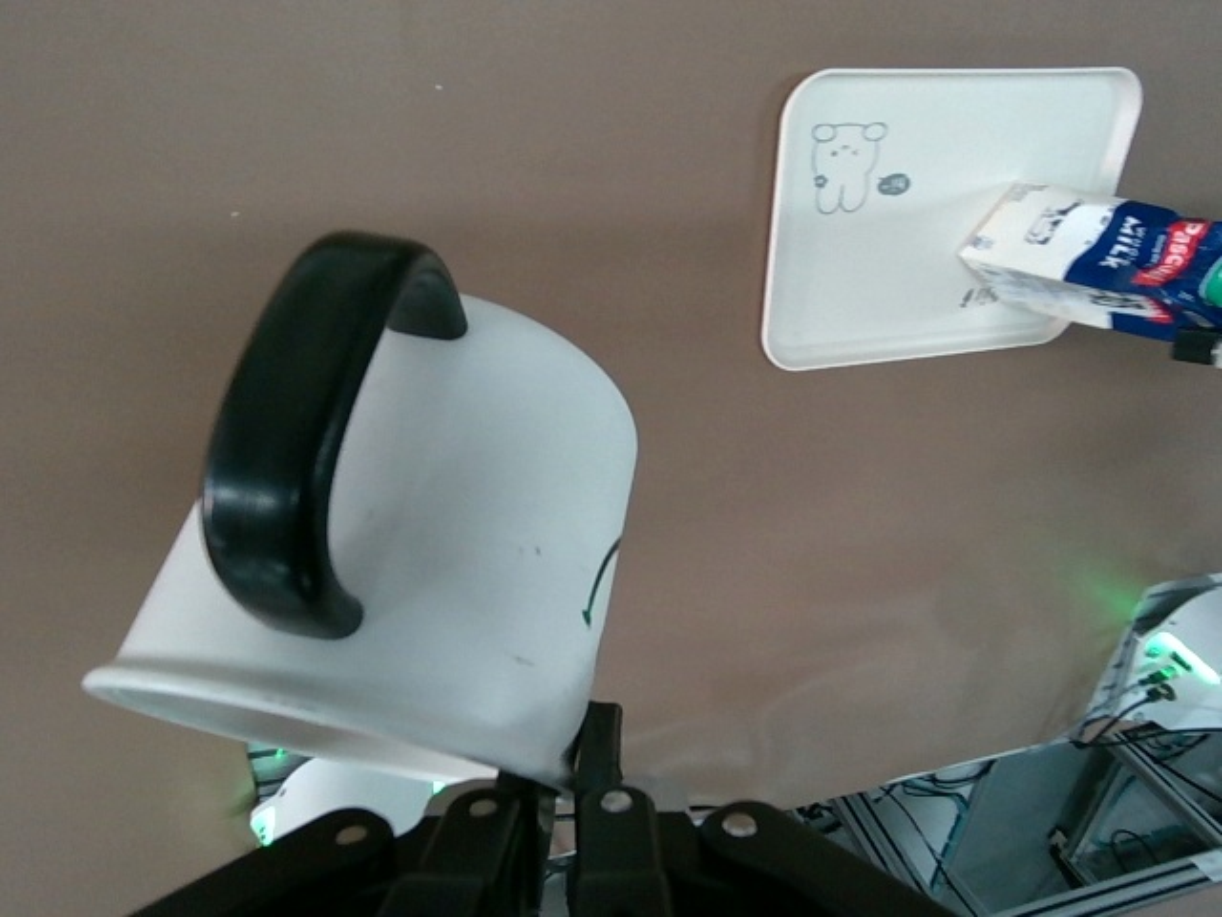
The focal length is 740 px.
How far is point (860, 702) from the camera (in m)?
0.854
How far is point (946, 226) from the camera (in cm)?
58.6
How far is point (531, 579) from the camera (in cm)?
13.5
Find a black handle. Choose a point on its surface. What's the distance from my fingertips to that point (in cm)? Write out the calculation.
Where the fingertips would meet: at (570, 746), depth ≈ 16.4 cm
Black handle: at (354, 285), depth ≈ 9.9 cm
Forward = object depth − fingertip depth = 9.9 − 16.4 = -6.5 cm
Right of the fingertips ≈ -2.5 cm
Down from the fingertips ≈ -8.7 cm
Distance = √(forward² + right² + down²) = √((-6.5)² + (-2.5)² + (-8.7)²) = 11.1 cm
